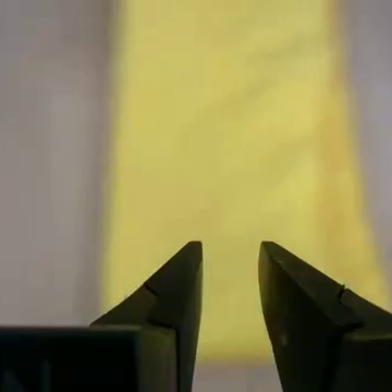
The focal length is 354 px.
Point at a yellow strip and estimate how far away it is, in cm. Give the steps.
Pixel: (220, 152)
Opposite edges: (110, 181), (359, 181)
Apparent span = 359 − 110 = 249 px
True span ≈ 15.7 cm
Depth = focal length × true span / apparent span = 354 × 15.7 / 249 = 22.3 cm
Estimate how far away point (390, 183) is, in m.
0.231
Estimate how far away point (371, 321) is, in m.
0.060
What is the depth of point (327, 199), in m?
0.222
